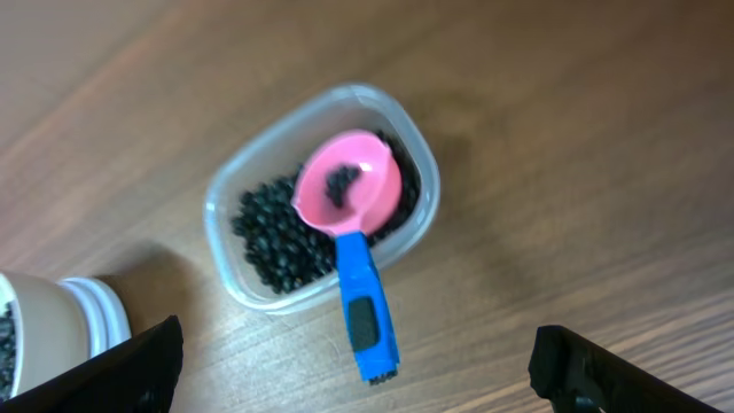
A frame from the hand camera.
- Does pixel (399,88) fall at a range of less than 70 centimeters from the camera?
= yes
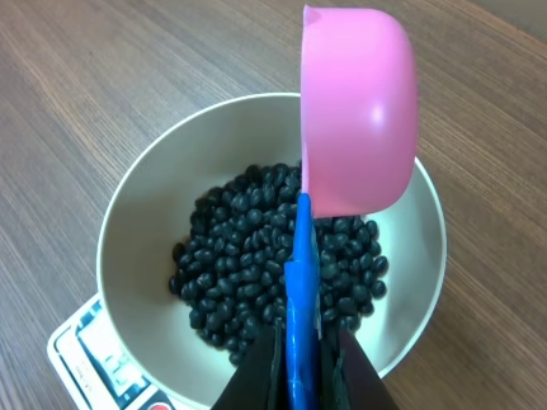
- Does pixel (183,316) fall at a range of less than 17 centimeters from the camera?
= no
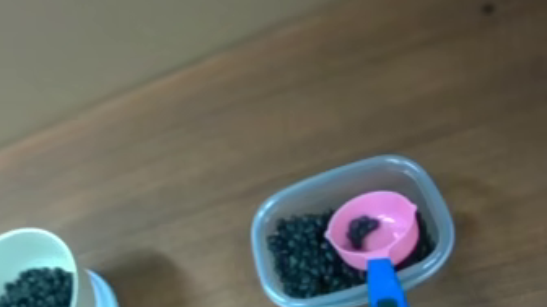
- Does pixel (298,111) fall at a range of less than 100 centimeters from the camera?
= yes
